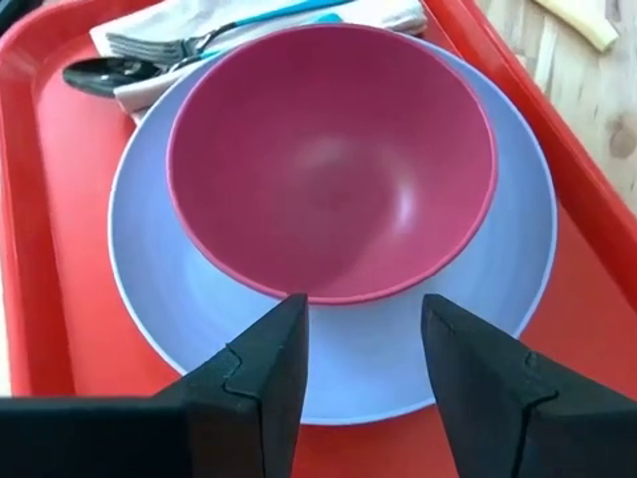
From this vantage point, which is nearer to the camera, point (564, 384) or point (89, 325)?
point (564, 384)

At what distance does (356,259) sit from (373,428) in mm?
91

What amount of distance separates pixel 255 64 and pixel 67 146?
0.170 meters

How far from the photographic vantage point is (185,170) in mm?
204

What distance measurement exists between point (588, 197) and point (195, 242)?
234 mm

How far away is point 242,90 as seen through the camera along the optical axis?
22.7 centimetres

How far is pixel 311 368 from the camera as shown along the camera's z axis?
0.233 metres

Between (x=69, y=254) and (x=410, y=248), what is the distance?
0.702 feet

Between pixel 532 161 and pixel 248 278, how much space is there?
0.183m

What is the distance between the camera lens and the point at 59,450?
0.036 meters

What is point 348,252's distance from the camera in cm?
24.3

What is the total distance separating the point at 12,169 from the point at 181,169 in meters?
0.159

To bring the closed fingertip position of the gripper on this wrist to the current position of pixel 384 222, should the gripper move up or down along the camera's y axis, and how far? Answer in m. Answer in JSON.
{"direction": "up", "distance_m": 0.030}

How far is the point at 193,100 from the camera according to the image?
0.687 ft

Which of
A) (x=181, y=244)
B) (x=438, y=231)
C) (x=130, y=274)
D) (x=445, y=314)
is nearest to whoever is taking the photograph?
(x=445, y=314)

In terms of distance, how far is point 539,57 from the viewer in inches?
12.90

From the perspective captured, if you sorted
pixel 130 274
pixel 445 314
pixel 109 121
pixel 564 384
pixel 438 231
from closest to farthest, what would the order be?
pixel 564 384 < pixel 445 314 < pixel 438 231 < pixel 130 274 < pixel 109 121

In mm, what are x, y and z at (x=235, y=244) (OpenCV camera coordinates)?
(-39, 3, 205)

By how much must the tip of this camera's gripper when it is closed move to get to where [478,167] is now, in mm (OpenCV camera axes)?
(61, -53, 90)

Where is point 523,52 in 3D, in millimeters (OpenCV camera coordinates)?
(160, -145, 330)

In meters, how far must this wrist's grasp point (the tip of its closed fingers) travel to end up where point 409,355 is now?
0.133

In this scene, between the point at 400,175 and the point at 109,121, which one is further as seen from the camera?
the point at 109,121

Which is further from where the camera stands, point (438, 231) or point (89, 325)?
point (89, 325)

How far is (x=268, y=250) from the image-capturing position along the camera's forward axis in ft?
0.734

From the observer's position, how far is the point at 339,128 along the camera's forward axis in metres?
0.259

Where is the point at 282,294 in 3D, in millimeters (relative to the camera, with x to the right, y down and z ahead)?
(-14, 22, 172)

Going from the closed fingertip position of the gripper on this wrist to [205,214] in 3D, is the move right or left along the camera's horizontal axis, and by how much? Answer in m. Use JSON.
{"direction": "left", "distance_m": 0.066}
